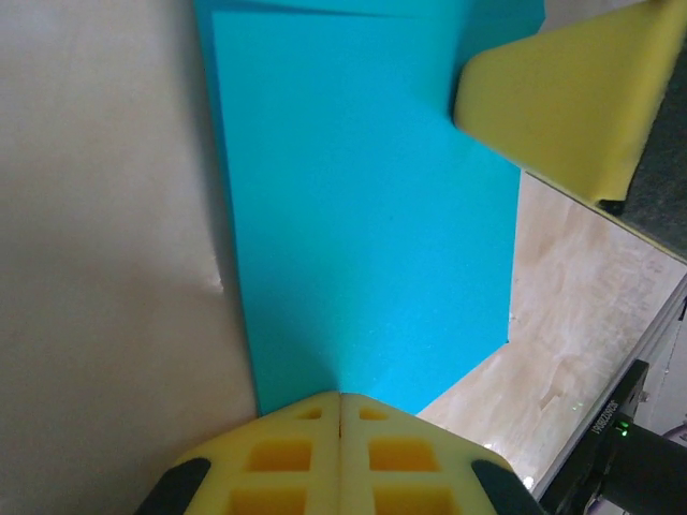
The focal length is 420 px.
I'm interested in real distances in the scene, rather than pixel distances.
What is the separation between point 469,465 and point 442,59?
0.251 ft

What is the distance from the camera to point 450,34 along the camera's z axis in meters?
0.09

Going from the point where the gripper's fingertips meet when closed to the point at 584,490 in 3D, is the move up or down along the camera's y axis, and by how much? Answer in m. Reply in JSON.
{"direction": "down", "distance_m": 0.134}

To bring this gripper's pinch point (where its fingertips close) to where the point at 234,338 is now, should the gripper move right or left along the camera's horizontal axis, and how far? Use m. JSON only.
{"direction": "left", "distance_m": 0.018}

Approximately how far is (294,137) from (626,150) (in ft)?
0.18

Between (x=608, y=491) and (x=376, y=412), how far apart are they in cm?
32.9

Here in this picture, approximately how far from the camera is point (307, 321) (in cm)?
8.1

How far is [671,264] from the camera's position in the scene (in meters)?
0.37

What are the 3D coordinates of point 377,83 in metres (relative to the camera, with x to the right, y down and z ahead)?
(0.007, -0.033, 0.077)

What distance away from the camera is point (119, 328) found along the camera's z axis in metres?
0.06

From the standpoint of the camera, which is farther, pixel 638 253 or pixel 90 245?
pixel 638 253

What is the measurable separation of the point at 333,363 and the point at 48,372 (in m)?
0.05

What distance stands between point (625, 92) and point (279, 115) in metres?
0.06

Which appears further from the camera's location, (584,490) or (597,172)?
(584,490)

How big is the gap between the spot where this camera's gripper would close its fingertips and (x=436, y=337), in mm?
37

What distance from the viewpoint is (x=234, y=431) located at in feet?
0.24

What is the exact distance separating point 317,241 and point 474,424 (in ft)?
0.38

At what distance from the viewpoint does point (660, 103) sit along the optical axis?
6.6 cm

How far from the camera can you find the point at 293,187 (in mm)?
70

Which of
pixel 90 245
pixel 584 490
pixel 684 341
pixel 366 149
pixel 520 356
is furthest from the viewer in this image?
pixel 684 341

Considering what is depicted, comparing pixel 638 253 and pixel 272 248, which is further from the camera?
pixel 638 253

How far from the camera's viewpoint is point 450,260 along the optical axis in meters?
0.11

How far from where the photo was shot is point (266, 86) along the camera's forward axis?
0.203 feet

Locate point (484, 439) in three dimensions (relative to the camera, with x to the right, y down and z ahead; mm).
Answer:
(59, 71, 168)

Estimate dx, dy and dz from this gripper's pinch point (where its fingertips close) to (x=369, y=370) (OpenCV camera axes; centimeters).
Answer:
(0.7, -0.9, 0.4)

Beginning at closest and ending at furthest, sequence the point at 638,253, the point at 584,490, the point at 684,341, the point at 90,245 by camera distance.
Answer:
1. the point at 90,245
2. the point at 638,253
3. the point at 584,490
4. the point at 684,341

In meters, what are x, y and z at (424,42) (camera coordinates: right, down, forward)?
(0.017, -0.043, 0.082)
